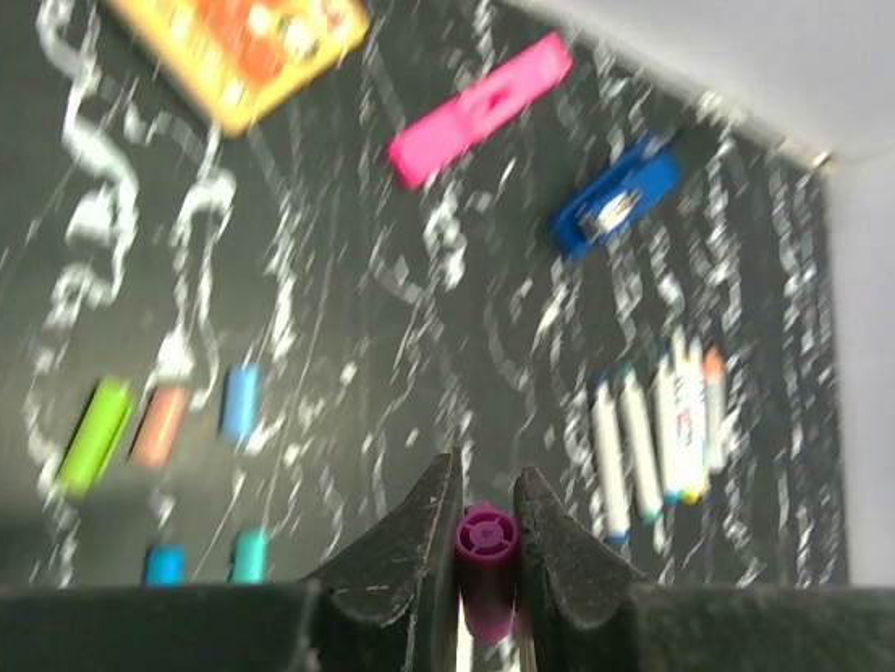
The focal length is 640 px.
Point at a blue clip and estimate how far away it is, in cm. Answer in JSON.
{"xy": [614, 198], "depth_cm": 40.3}
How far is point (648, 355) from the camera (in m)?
0.476
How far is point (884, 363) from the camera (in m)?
0.705
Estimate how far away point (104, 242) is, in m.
0.249
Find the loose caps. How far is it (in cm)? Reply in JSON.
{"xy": [161, 429], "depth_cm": 25.0}
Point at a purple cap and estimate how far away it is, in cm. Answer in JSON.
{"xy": [486, 559], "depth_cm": 11.1}
